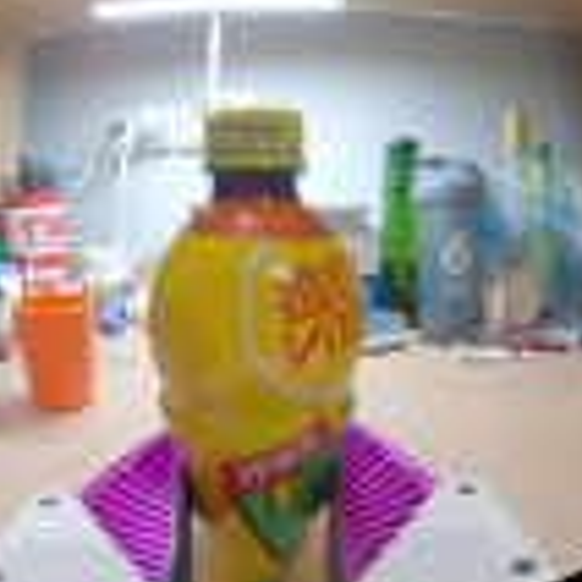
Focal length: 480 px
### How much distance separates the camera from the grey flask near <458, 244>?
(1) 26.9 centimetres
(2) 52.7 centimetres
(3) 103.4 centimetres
2

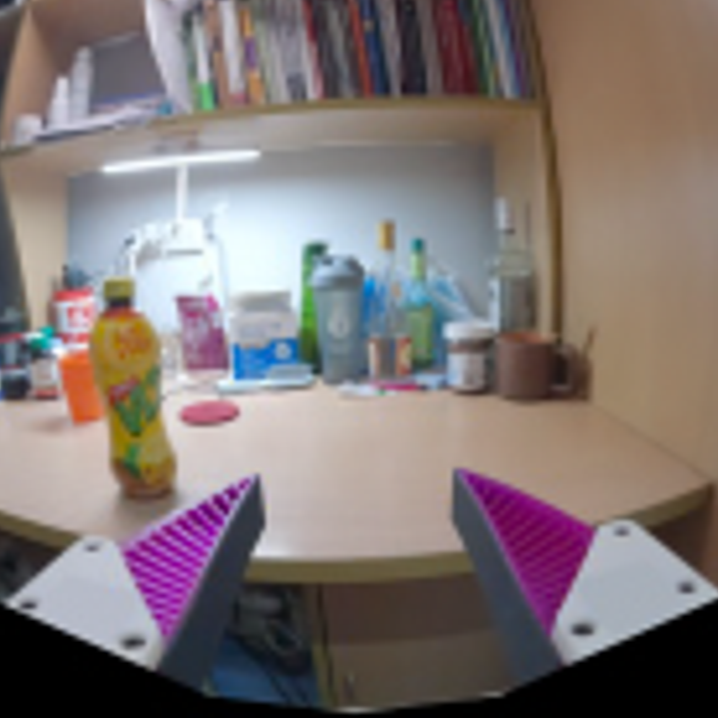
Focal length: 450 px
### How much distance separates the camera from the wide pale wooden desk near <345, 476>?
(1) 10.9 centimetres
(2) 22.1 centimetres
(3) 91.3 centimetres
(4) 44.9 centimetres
4

